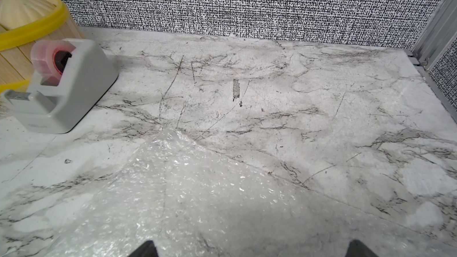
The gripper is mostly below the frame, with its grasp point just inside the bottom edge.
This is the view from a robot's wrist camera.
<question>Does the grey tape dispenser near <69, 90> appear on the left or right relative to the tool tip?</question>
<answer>left</answer>
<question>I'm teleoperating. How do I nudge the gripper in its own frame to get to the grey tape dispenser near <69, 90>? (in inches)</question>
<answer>left: 8.1, up: 1.6 and forward: 6.0</answer>
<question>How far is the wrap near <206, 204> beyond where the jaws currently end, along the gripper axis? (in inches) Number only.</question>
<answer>2.9</answer>
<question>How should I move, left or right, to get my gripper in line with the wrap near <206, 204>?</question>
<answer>left</answer>
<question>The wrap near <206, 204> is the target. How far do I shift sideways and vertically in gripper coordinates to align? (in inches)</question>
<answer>left: 1.7 and down: 1.5</answer>
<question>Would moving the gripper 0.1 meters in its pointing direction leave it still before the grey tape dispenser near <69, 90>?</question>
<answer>Yes</answer>
